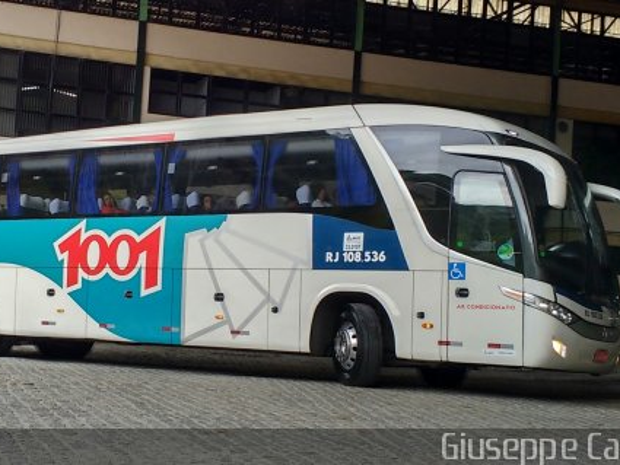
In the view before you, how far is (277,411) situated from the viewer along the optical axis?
38.8 feet

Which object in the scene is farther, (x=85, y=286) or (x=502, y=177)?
(x=85, y=286)

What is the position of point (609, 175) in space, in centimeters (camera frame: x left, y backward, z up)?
(-896, -3556, 171)

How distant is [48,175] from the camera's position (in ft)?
61.0

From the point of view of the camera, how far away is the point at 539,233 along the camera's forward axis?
1429 centimetres

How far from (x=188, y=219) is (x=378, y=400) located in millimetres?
4808

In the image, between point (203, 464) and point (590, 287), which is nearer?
point (203, 464)

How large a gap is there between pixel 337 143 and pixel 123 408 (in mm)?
5648

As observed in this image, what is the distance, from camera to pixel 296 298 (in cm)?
1598

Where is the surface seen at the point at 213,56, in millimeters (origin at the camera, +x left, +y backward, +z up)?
(2600, -31557, 4769)

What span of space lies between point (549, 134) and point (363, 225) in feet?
67.0

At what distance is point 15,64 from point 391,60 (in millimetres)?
10445

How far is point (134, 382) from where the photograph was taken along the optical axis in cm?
1467

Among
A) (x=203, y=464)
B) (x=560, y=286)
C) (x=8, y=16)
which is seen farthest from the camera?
(x=8, y=16)

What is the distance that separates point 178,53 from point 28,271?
45.2 feet

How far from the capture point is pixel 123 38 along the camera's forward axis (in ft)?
101

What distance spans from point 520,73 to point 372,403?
75.9ft

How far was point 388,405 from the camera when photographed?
12.9m

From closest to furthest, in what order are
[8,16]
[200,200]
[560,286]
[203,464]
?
[203,464], [560,286], [200,200], [8,16]

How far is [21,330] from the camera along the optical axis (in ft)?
61.4

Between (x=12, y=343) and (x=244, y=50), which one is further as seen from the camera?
(x=244, y=50)

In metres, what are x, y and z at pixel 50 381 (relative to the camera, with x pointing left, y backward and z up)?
(3.18, -14.25, -1.83)

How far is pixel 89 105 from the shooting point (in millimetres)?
30648
